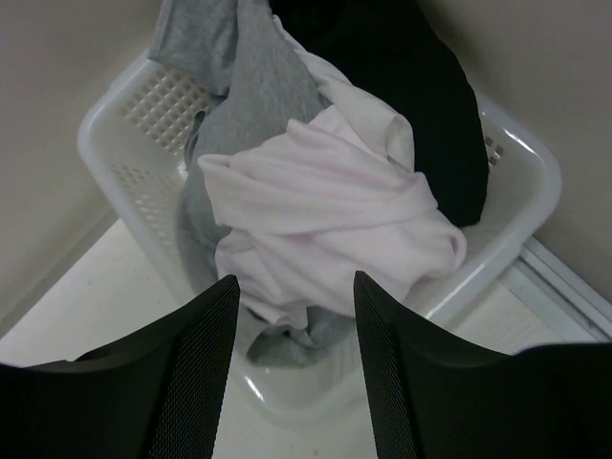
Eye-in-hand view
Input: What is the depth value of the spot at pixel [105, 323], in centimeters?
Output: Approximately 43.0 cm
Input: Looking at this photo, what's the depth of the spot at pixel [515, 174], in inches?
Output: Approximately 10.0 in
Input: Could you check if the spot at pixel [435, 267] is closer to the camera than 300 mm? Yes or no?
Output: Yes
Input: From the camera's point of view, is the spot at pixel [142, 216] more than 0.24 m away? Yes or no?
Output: Yes
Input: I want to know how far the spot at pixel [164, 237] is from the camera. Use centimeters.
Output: Approximately 32.2 cm
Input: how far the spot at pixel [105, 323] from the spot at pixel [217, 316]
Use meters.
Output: Approximately 0.381 m
